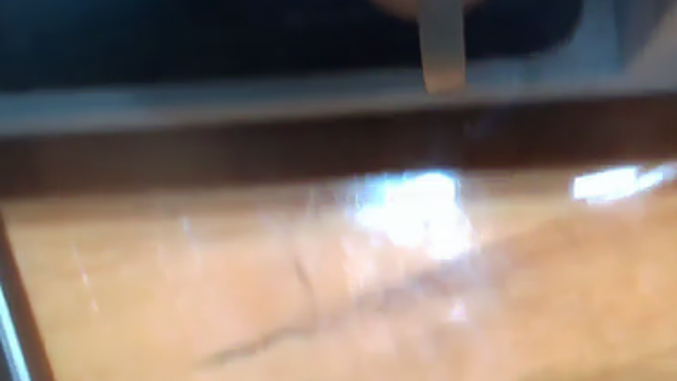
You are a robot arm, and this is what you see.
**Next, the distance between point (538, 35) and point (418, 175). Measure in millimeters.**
91 millimetres

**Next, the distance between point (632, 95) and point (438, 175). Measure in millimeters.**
96 millimetres

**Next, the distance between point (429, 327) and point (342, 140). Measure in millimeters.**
100 millimetres

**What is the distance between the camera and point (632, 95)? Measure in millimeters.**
384 millimetres

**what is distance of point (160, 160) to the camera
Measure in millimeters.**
412 millimetres

